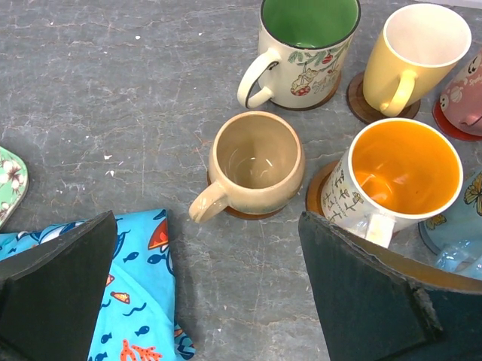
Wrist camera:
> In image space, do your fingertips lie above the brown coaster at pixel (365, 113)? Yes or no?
no
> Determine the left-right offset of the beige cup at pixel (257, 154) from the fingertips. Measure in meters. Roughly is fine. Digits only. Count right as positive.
0.06
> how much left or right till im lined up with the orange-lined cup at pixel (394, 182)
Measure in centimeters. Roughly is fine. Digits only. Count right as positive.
20
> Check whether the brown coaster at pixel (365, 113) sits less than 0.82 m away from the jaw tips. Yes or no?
yes
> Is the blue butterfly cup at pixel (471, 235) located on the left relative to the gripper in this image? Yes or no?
no
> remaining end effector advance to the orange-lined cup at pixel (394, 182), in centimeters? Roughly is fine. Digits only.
14
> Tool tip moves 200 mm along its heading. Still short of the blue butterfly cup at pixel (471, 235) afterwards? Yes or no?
no
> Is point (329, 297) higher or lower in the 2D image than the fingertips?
lower
